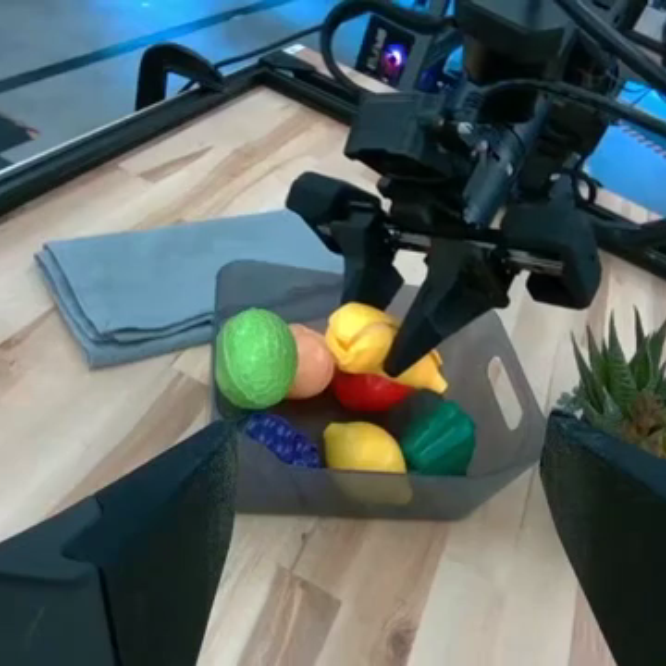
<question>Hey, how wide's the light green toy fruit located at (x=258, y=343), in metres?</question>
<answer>0.046 metres or so.</answer>
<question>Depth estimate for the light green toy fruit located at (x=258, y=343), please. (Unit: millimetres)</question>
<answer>Depth: 335 millimetres.</answer>
